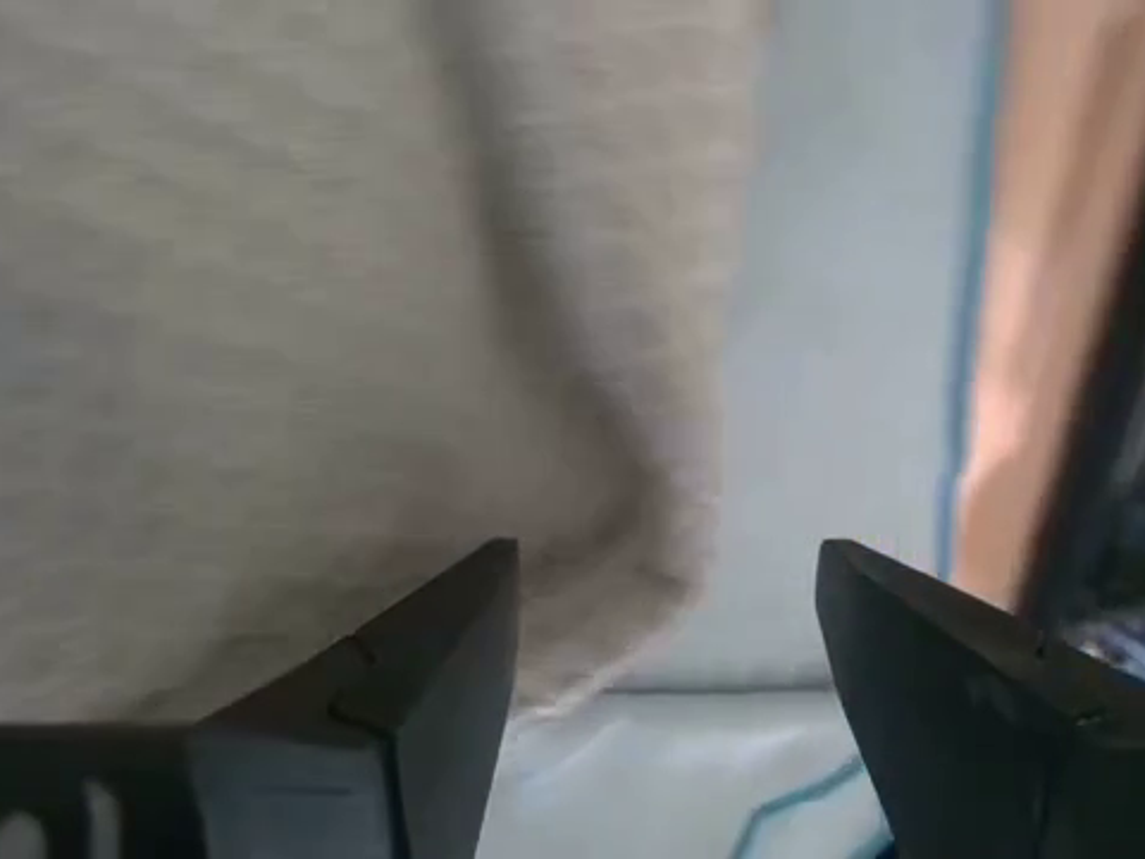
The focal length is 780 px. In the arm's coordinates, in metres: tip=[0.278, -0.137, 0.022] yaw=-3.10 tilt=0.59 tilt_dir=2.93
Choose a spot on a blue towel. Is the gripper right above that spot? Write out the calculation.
Blue towel: pixel (571, 311)
Going straight down, the gripper lands at: (561, 470)
Offset right in the image ≈ 0.002 m
Offset up in the image ≈ 0.028 m
Image right, in the arm's axes = (cos(yaw), sin(yaw)) = (cos(-3.10), sin(-3.10)) = (-0.999, -0.042)
Image up, in the arm's axes = (-sin(yaw), cos(yaw)) = (0.042, -0.999)
Move = offset right * image right + offset up * image up = 0.002 * (-0.999, -0.042) + 0.028 * (0.042, -0.999) = (-0.001, -0.028) m
New position = tip + move = (0.278, -0.137) + (-0.001, -0.028) = (0.277, -0.165) m
Length of the move = sqrt((-0.001)^2 + (-0.028)^2) = 0.028 m
Lined up (within 0.02 m)? 0.028 >= 0.02, so no
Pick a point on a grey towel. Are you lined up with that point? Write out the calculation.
Grey towel: pixel (308, 311)
Going straight down, the gripper lands at: (561, 470)
Offset right in the image ≈ -0.036 m
Offset up in the image ≈ 0.034 m
Image right, in the arm's axes = (cos(yaw), sin(yaw)) = (cos(-3.10), sin(-3.10)) = (-0.999, -0.042)
Image up, in the arm's axes = (-sin(yaw), cos(yaw)) = (0.042, -0.999)
Move = offset right * image right + offset up * image up = -0.036 * (-0.999, -0.042) + 0.034 * (0.042, -0.999) = (0.037, -0.032) m
New position = tip + move = (0.278, -0.137) + (0.037, -0.032) = (0.315, -0.169) m
Length of the move = sqrt(0.037^2 + (-0.032)^2) = 0.049 m
Lined up (within 0.02 m)? 0.049 >= 0.02, so no
